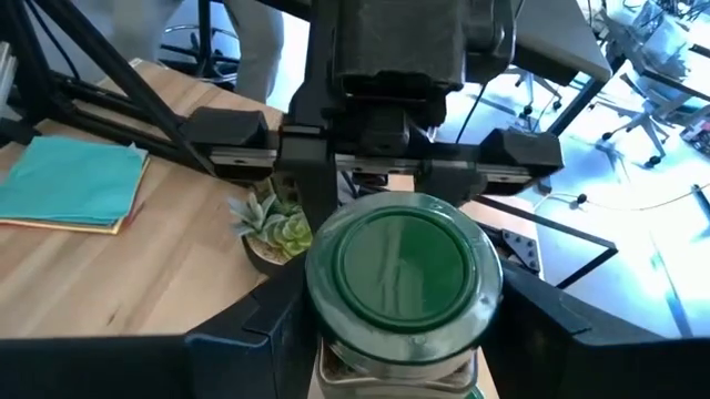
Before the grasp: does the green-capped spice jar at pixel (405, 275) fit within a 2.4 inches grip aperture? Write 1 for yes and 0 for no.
1
